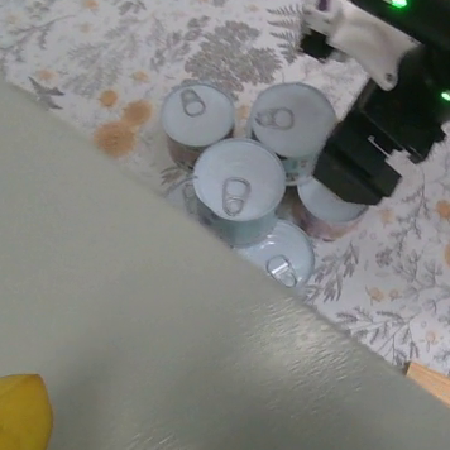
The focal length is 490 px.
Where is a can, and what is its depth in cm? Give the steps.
Position in the image: (239, 187)
Endpoints: (196, 192), (283, 192)
Apparent size = 283 - 196 = 87 px
True size ≈ 7.1 cm
Distance from the camera = focal length · true size / apparent size = 490 · 7.1 / 87 = 40.0 cm
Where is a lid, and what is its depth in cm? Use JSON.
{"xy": [293, 119], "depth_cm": 43.1}
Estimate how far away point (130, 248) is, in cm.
14.0
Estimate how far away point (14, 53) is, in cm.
57.5
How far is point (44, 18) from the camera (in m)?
0.599
